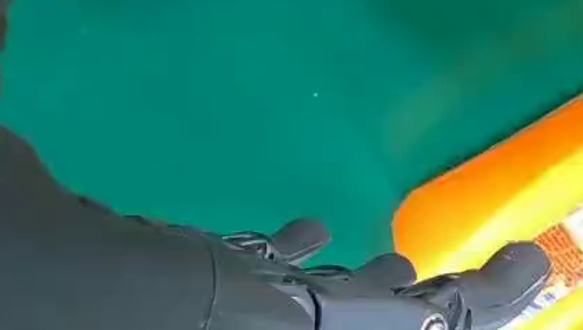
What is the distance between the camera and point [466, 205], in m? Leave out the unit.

0.269

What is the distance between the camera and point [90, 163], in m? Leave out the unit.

0.273

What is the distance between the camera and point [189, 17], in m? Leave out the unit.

0.227

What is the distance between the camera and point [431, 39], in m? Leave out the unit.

0.240

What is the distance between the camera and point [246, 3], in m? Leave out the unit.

0.225

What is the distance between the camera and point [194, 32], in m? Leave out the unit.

0.231

